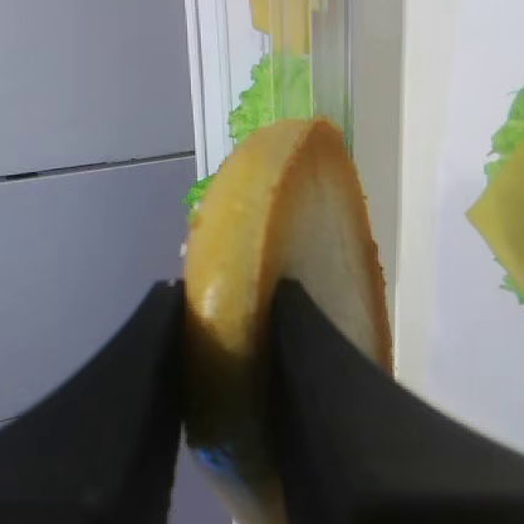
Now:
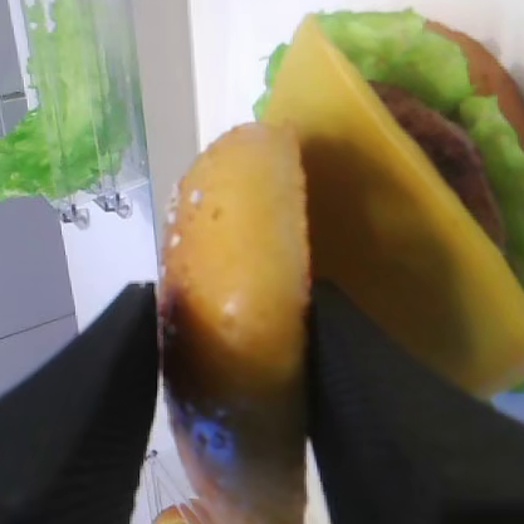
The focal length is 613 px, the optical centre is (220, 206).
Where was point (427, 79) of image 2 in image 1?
out of view
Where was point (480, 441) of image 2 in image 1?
on the gripper
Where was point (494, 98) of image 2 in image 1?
out of view
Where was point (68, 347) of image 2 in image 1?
on the gripper
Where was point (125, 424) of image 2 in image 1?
on the gripper
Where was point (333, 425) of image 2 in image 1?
on the gripper
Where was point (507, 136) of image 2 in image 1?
out of view
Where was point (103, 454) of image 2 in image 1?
on the gripper
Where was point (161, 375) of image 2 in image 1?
on the gripper
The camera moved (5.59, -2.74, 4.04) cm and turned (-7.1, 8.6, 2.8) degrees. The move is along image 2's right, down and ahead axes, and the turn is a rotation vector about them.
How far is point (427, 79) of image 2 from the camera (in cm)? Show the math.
In image 1: out of view, so can't triangulate
Depth by eye ≈ 14.8 cm
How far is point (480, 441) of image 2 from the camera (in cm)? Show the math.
In image 1: it moves with the camera, so can't triangulate
Depth by eye ≈ 6.3 cm
